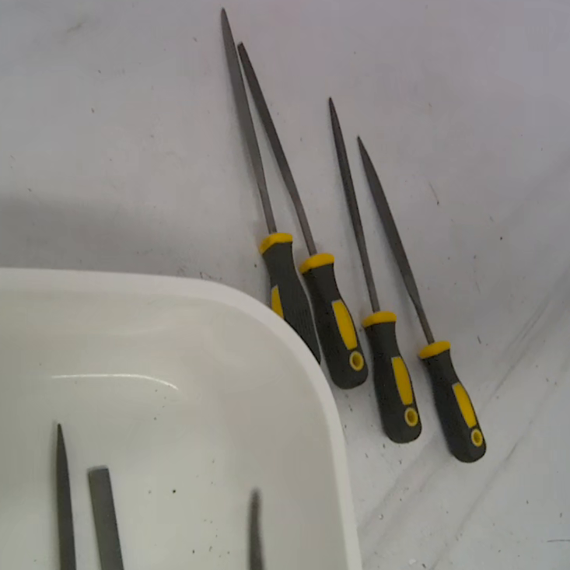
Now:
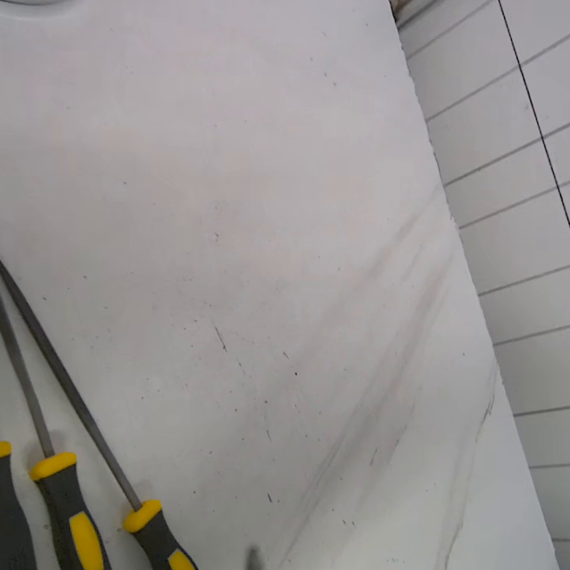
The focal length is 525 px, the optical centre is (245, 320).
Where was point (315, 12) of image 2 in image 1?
out of view
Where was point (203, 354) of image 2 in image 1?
[420, 207]
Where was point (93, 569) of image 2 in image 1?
[350, 344]
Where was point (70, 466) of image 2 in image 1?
[328, 265]
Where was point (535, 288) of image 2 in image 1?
out of view
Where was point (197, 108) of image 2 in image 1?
out of view
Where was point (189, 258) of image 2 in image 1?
[407, 123]
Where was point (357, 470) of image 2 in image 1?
[560, 338]
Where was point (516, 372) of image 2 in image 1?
out of view
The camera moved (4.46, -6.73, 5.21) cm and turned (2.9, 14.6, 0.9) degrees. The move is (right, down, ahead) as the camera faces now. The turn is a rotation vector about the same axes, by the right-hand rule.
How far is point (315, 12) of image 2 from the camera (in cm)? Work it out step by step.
Same point in image 1: out of view, so can't triangulate
Depth ≈ 49.1 cm
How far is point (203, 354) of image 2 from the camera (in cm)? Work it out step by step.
Same point in image 1: (420, 207)
Lens distortion: small, but non-square pixels can throw off triangulation
Depth ≈ 29.0 cm
